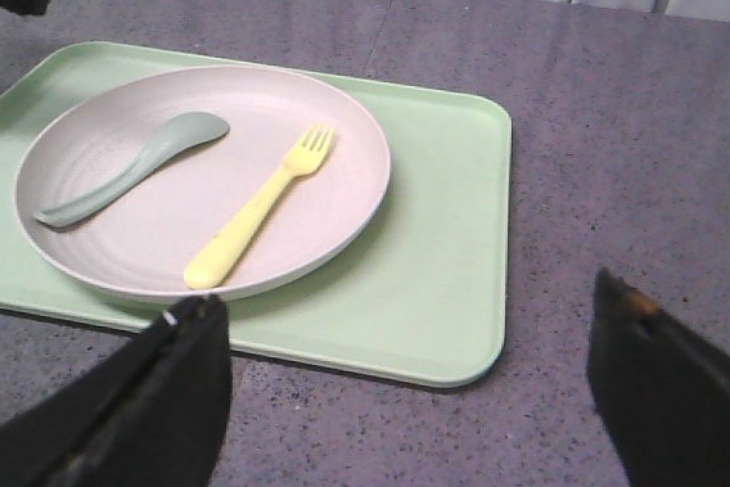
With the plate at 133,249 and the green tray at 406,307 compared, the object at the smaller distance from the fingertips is the green tray.
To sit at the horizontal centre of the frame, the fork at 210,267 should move right.
